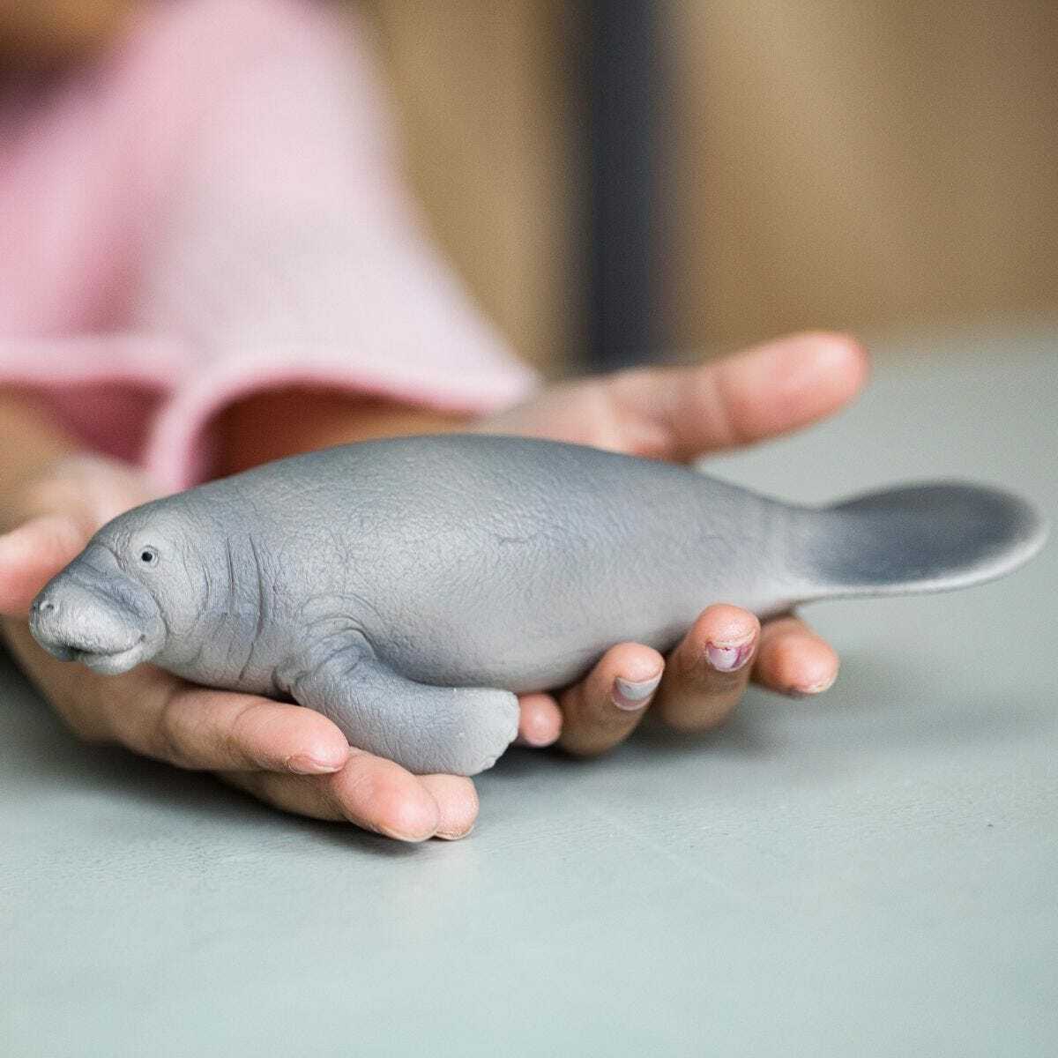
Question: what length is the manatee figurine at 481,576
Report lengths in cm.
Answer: 17.0

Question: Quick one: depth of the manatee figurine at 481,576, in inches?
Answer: 14.6

